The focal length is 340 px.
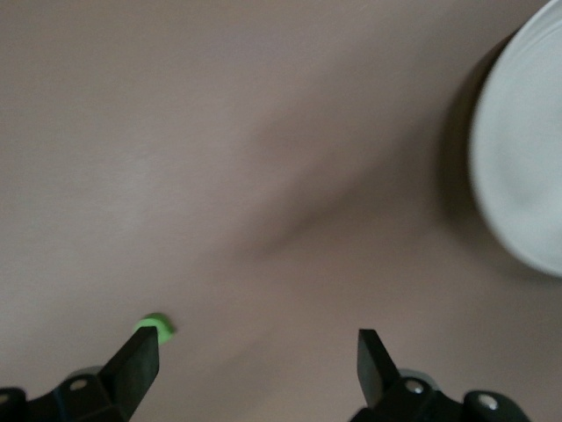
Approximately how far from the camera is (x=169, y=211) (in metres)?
0.251

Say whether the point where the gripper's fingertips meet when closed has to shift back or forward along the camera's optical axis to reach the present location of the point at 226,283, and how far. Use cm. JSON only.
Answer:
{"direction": "forward", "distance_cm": 10.1}

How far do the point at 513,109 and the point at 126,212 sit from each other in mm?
284

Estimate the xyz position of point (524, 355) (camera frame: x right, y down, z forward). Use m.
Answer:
(0.204, 0.121, 0.284)

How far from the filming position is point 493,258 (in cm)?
26.3

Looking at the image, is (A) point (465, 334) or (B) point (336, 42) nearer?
(B) point (336, 42)

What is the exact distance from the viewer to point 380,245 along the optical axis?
0.852 feet

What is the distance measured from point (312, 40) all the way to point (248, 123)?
70 mm

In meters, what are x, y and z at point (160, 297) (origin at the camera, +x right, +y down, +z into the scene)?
(-0.097, 0.067, 0.266)

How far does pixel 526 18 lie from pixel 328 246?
204 mm

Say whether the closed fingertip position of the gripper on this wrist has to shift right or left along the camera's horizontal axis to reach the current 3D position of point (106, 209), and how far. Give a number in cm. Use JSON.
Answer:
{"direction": "left", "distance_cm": 12.0}

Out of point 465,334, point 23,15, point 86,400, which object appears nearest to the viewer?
point 86,400

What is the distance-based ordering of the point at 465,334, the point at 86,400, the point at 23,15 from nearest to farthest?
1. the point at 86,400
2. the point at 23,15
3. the point at 465,334

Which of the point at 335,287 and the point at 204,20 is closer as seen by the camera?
the point at 204,20

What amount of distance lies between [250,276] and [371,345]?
0.146 meters

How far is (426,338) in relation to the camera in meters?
0.279

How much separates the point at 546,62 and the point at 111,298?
0.356 metres

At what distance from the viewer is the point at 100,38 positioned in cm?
22.5

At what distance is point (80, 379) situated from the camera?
10.9 cm

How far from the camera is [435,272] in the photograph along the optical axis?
26.5cm

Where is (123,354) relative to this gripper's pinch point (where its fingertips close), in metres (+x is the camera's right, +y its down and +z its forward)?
(-0.048, -0.008, -0.040)

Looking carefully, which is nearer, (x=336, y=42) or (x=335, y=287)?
(x=336, y=42)

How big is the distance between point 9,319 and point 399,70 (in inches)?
13.85

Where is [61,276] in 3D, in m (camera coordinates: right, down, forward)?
(-0.172, 0.050, 0.261)

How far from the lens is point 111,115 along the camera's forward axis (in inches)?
9.29

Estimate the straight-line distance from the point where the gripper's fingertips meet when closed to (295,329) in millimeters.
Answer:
118

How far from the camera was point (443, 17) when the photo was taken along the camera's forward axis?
225 millimetres
